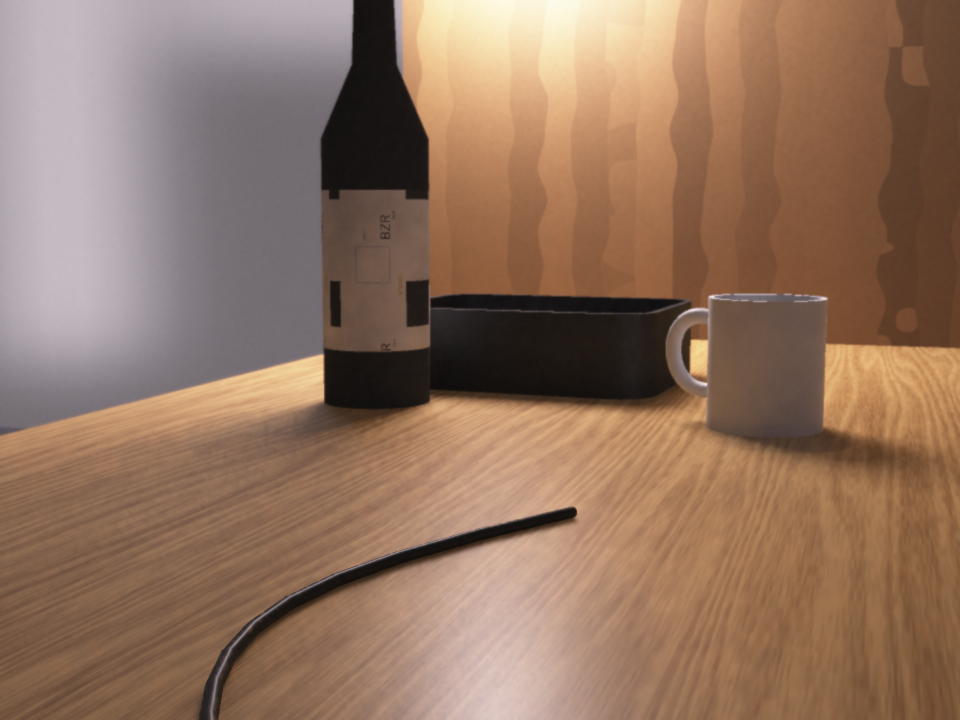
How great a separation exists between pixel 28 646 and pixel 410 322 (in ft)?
1.65

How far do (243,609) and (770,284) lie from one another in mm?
980

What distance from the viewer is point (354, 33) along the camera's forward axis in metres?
0.87

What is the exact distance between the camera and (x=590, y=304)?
1099 millimetres

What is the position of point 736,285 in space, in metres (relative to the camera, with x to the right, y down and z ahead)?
(0.270, -0.078, 1.329)

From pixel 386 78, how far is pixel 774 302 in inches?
12.12

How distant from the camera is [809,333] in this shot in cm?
76.2

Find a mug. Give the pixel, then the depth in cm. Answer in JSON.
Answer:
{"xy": [758, 363], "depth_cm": 76.1}

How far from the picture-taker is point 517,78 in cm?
137.6

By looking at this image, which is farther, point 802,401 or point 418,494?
point 802,401

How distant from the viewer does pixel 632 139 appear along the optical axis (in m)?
1.34

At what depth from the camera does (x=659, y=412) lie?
0.86 meters

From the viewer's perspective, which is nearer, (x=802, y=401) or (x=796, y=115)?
(x=802, y=401)

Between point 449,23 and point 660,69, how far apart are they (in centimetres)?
24.1

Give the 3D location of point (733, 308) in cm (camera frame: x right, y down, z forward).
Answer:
(15.4, -3.1, 76.6)

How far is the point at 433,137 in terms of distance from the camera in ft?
4.63

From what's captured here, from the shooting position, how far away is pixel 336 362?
0.88 meters
